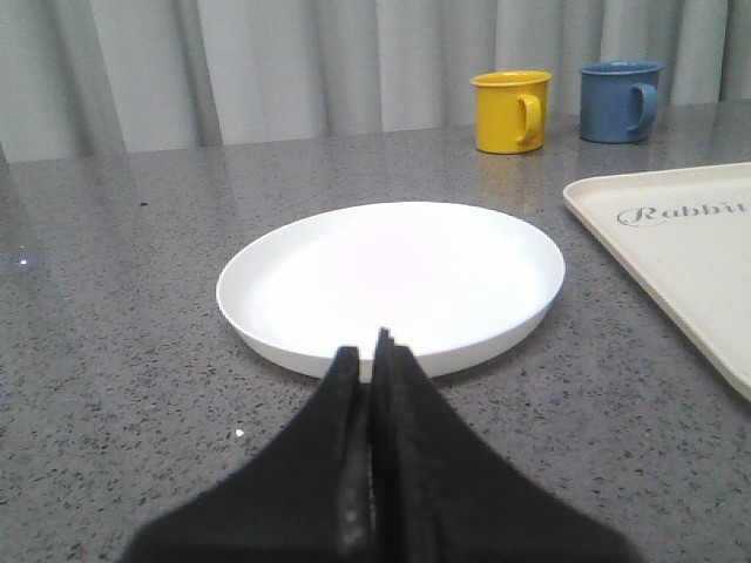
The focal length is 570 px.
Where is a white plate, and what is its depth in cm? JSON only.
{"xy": [393, 280], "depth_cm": 33.6}
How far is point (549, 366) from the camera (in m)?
0.248
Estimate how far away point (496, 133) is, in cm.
56.5
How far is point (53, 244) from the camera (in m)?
0.446
